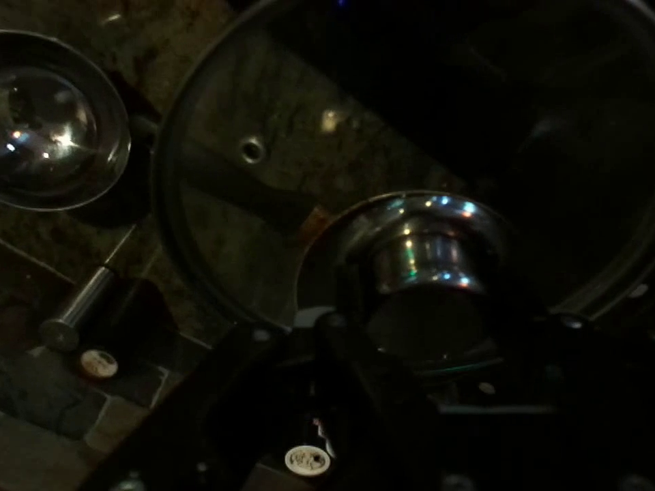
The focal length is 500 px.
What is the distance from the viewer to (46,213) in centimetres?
43.8

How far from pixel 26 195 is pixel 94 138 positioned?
67 millimetres

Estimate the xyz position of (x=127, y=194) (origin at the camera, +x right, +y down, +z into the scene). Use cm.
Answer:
(-16.9, -4.3, 42.3)

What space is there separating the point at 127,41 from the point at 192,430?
334 mm

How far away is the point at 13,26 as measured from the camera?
1.137 feet

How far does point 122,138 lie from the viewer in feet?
1.176

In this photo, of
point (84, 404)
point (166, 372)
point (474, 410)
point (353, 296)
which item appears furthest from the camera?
point (166, 372)

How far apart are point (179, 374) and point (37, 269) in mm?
161

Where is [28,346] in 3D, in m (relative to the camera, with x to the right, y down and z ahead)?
(-0.241, 0.081, 0.405)

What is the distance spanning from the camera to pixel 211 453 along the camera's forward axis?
8.7cm

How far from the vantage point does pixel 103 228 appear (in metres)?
0.442

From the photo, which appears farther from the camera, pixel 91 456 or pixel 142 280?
pixel 142 280

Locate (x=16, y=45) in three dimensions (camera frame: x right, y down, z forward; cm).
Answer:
(-20.3, -13.1, 33.0)

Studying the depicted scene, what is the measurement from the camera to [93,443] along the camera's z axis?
14.74 inches

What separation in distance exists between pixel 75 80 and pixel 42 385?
9.07 inches

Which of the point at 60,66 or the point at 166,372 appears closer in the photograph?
the point at 60,66

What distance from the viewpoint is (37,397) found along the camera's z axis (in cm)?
37.9

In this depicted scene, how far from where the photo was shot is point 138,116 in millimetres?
372

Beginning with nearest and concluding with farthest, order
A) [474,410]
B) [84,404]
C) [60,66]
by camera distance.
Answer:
[474,410] < [60,66] < [84,404]

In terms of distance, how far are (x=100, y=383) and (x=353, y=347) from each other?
1.218 feet

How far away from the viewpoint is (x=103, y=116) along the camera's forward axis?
0.357 metres

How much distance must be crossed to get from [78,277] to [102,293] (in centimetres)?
5.2

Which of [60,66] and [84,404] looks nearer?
[60,66]
